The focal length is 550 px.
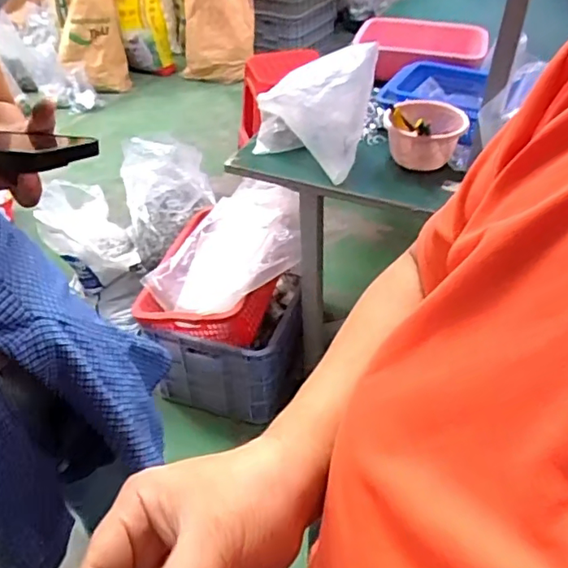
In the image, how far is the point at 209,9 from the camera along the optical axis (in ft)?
6.62

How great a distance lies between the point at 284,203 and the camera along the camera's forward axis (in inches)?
53.15

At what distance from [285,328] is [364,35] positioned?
67.2 centimetres

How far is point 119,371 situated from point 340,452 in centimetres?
43.6

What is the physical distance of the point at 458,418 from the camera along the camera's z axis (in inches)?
8.21

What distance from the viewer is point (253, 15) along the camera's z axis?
222.0cm

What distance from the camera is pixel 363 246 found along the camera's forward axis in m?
1.83

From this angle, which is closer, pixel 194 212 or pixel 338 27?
pixel 194 212

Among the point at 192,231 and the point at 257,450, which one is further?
the point at 192,231

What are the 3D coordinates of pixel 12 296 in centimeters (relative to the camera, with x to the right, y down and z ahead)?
(-25.1, 1.1, 50.6)

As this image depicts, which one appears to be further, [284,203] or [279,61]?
[279,61]

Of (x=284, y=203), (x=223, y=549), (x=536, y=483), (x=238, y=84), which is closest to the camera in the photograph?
(x=536, y=483)

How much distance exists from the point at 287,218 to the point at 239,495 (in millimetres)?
1125

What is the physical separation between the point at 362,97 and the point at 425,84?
24.2 centimetres

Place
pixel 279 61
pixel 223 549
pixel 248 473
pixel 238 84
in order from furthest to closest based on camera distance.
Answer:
pixel 238 84
pixel 279 61
pixel 248 473
pixel 223 549

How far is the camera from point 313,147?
1.03 meters

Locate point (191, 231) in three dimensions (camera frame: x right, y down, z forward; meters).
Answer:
(-0.246, -0.141, 1.460)

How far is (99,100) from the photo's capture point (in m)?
2.51

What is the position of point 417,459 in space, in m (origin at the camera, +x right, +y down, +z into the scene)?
(0.051, 0.067, 0.215)

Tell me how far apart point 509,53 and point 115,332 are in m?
0.66

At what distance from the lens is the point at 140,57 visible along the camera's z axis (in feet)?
7.96

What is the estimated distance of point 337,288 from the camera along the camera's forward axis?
1.90 metres

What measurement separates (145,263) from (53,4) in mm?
1642
